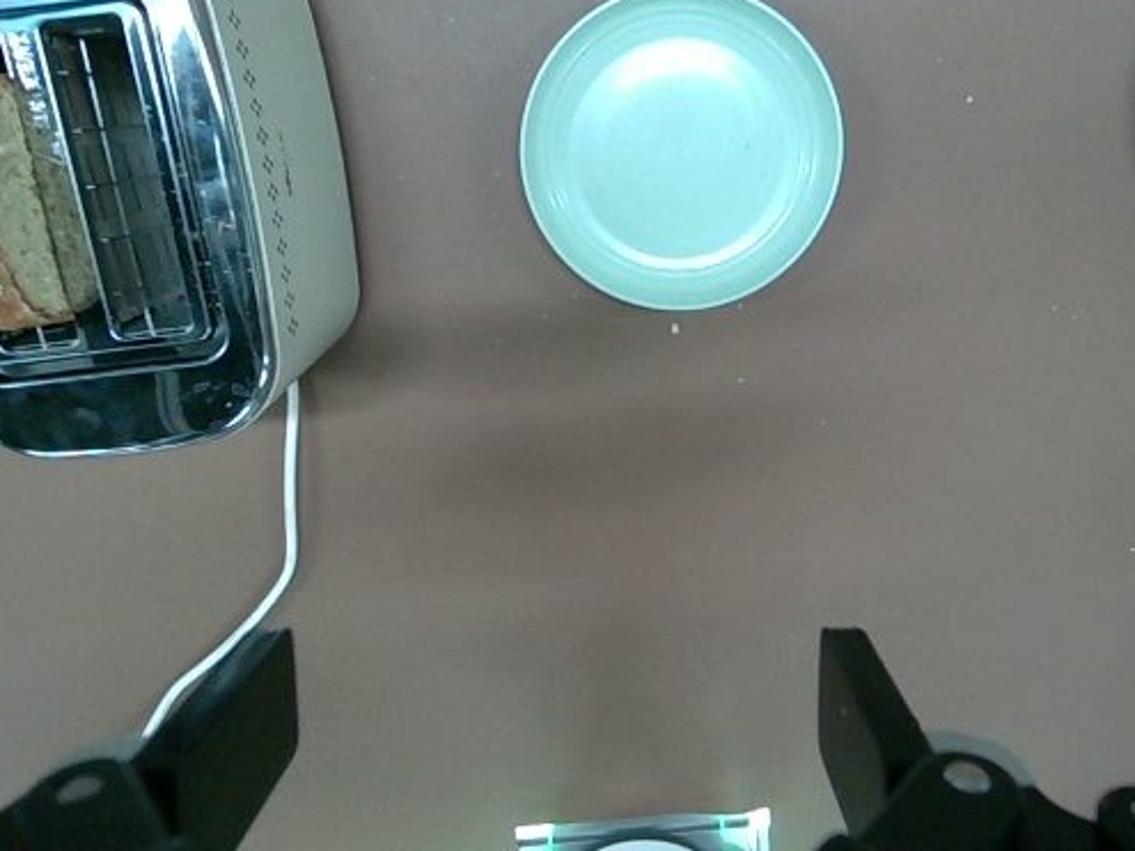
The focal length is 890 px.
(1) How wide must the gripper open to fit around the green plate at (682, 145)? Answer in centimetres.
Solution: 20.0cm
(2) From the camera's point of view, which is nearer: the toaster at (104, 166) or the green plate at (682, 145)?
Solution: the toaster
